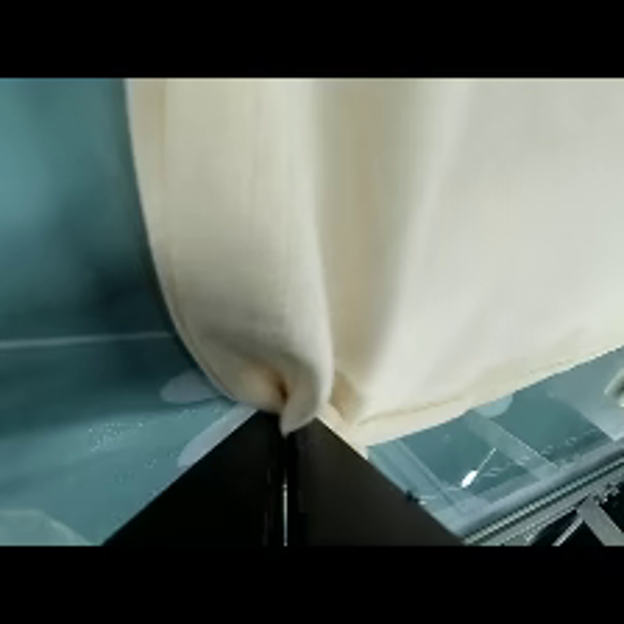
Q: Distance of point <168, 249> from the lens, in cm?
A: 10.7 cm from the camera.
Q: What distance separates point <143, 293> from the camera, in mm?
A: 111 mm from the camera.
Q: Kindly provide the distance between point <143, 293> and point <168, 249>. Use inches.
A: Roughly 0.4 in.
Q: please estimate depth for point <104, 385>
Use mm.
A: 121 mm, roughly.
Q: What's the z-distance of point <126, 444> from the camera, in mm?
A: Somewhere near 137 mm.
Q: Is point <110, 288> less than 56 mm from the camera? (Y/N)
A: N.
